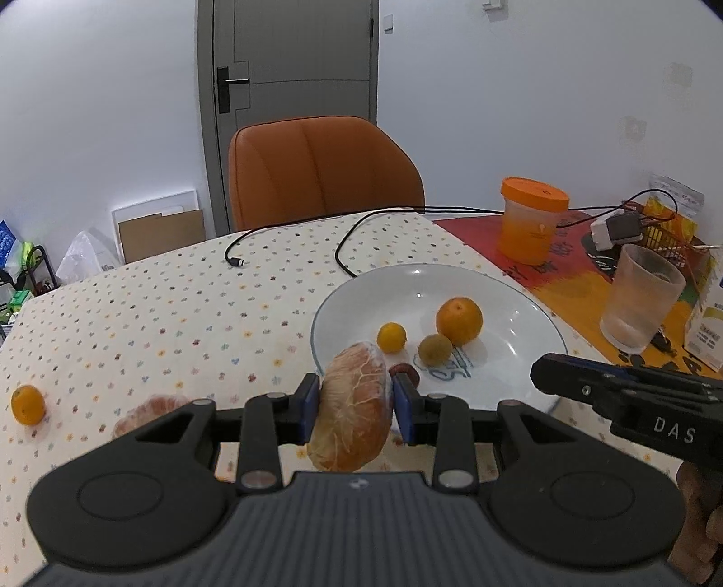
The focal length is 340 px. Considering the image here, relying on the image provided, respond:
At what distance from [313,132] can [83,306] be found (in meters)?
0.57

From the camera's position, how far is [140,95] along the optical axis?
1076mm

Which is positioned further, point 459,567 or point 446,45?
point 446,45

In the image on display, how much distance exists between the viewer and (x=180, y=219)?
142.0 cm

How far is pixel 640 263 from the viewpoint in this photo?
0.28 m

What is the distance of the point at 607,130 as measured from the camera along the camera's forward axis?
0.57 meters

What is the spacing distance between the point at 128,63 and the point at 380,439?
1751 millimetres

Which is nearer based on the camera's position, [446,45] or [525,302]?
[525,302]

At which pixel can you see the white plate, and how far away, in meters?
(520,307), 0.293 meters

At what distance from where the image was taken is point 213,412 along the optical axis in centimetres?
8.5

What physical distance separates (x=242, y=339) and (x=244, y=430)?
234 mm

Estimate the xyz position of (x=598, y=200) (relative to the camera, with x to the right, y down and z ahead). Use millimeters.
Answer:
(626, -263, 678)

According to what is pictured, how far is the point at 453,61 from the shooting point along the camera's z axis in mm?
982

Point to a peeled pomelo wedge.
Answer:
(353, 404)

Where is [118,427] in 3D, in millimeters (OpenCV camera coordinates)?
(-176, 92, 189)

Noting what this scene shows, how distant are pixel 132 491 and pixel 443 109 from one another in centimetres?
140.6

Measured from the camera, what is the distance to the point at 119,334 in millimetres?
297

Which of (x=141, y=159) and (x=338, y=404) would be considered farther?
(x=141, y=159)

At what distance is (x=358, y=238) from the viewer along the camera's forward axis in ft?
1.55
